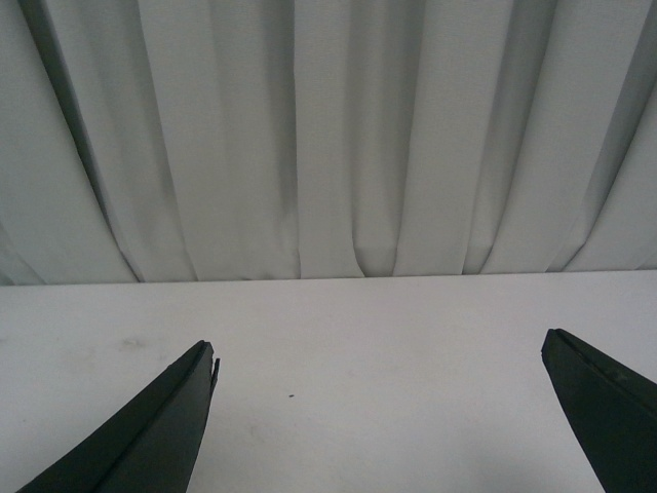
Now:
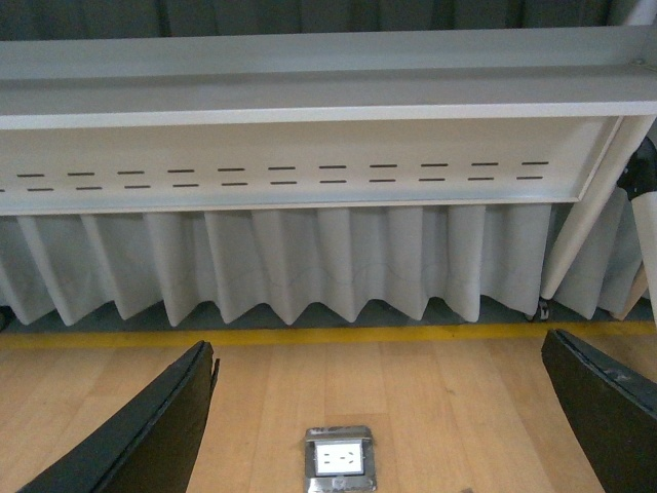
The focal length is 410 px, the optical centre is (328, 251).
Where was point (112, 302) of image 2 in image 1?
hidden
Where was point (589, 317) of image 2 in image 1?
hidden
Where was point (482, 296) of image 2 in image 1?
hidden
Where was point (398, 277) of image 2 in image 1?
hidden
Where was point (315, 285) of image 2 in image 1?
hidden
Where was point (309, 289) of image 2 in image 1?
hidden
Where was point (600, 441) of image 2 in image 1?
on the gripper
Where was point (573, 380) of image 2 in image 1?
on the gripper
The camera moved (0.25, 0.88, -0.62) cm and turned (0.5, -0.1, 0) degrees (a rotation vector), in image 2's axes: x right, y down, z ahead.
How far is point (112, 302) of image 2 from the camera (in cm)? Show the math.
Same point in image 1: hidden, so can't triangulate
Depth by eye ≈ 101.4 cm
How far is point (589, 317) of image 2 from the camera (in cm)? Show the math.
Same point in image 1: hidden, so can't triangulate
Depth by eye ≈ 88.2 cm
